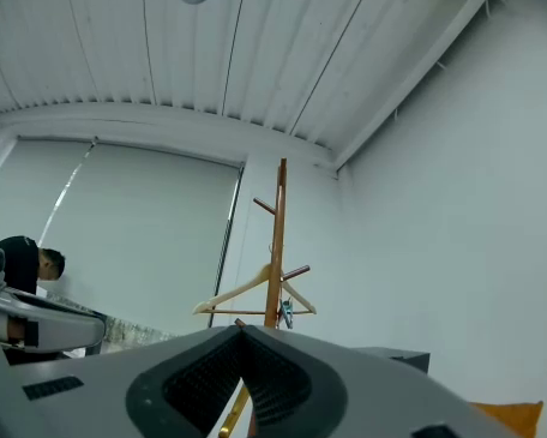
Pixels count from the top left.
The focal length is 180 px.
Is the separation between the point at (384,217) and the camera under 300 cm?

yes

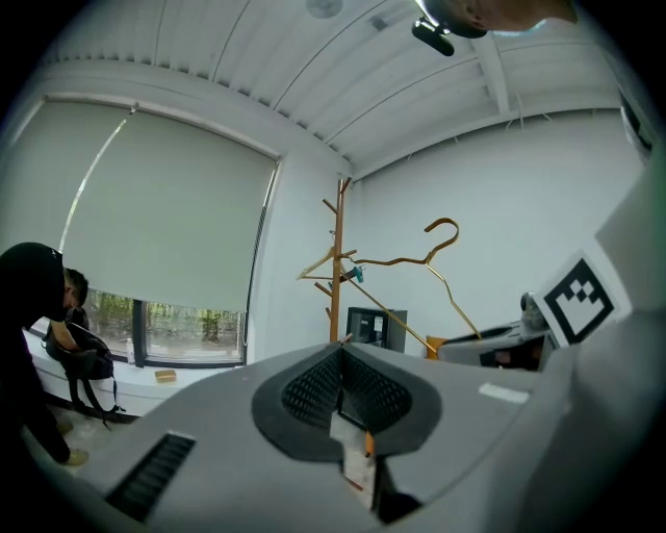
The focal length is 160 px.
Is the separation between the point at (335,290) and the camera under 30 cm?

no

